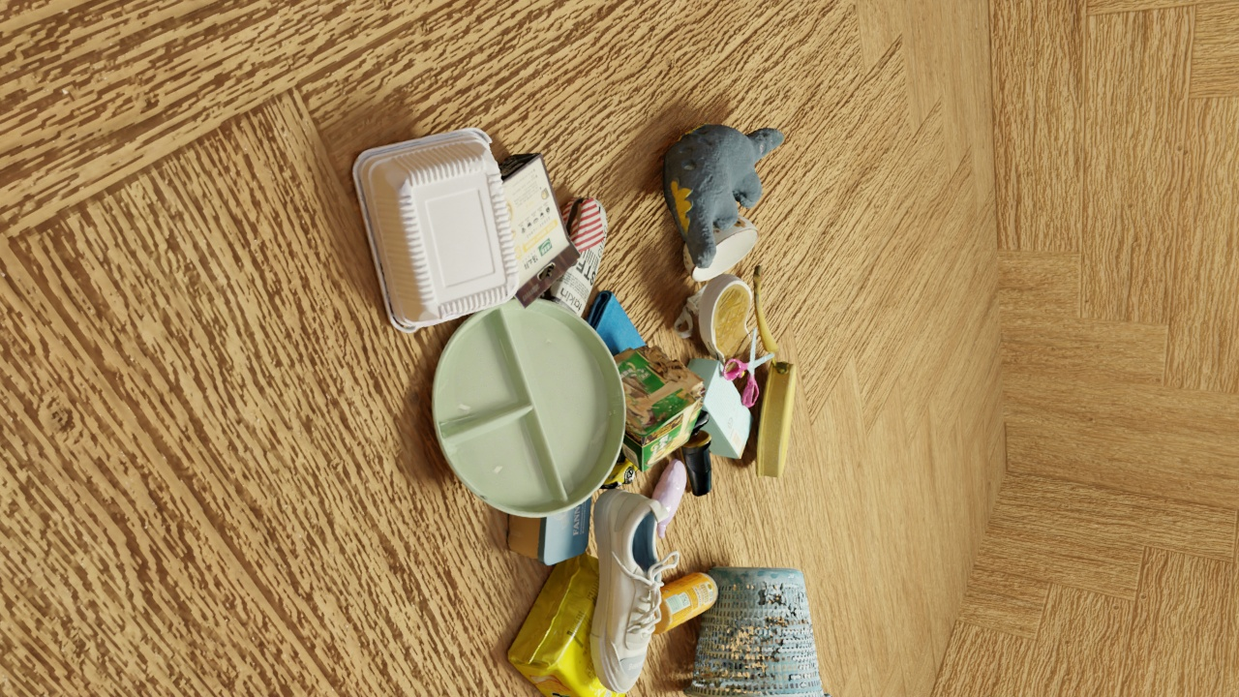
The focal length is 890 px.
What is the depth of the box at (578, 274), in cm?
101.5
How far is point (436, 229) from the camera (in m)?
0.783
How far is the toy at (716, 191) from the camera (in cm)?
119.4
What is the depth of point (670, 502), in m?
1.242
